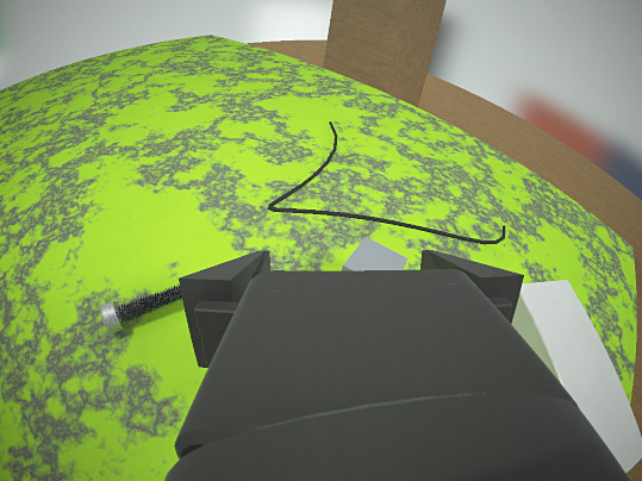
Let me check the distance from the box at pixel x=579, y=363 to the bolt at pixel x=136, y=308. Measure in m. 0.268
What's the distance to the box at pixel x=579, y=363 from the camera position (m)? 0.136
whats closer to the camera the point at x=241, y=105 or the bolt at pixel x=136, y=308 bolt at pixel x=136, y=308
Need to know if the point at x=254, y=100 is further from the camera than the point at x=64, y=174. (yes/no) Yes.
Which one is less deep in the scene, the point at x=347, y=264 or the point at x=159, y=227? point at x=347, y=264
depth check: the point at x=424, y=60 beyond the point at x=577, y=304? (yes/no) Yes.
